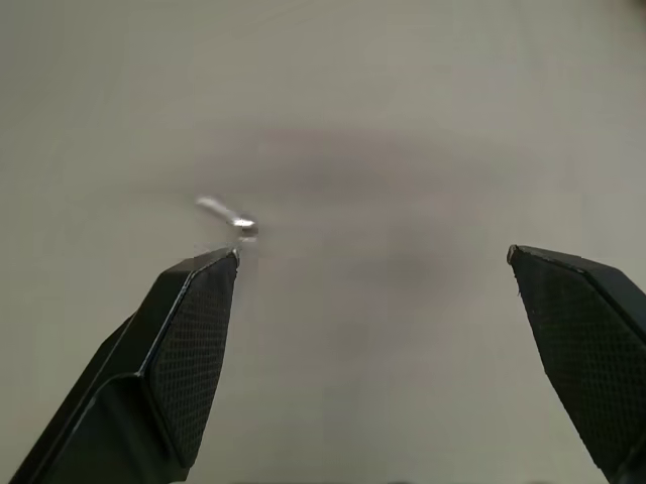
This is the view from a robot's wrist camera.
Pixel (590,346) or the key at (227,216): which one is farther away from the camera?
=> the key at (227,216)
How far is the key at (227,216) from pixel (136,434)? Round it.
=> ~11cm
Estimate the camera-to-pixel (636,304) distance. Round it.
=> ~6cm
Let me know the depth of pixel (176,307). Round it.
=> ~7cm
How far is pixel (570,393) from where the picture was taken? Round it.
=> ~8cm
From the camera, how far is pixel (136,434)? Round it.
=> ~6cm
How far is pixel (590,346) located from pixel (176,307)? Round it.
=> ~7cm
